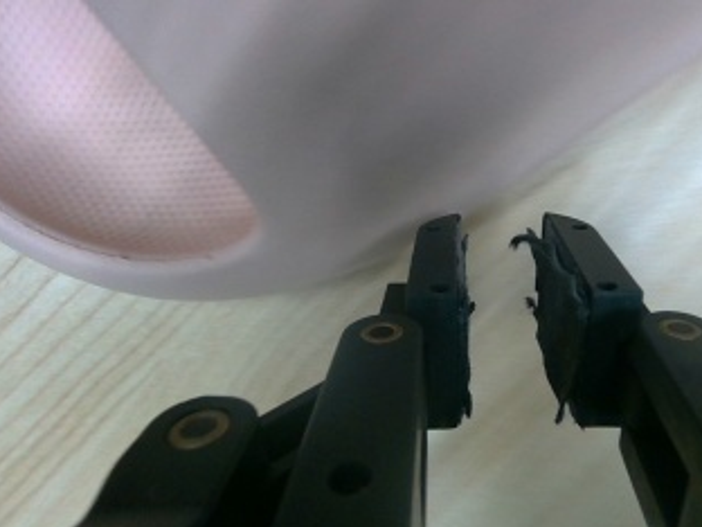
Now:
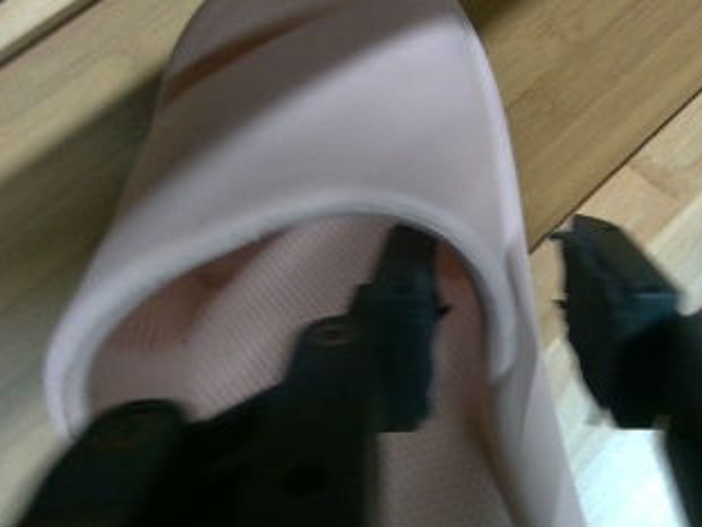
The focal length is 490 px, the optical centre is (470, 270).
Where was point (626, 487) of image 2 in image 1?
out of view
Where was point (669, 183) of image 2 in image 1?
out of view
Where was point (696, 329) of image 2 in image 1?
on the gripper
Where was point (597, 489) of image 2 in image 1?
out of view
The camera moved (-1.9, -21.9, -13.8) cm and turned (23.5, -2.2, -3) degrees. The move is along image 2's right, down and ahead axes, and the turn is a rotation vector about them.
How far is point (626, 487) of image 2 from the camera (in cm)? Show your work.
In image 1: out of view, so can't triangulate
Depth ≈ 30.2 cm
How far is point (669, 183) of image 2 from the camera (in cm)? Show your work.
In image 1: out of view, so can't triangulate
Depth ≈ 35.7 cm
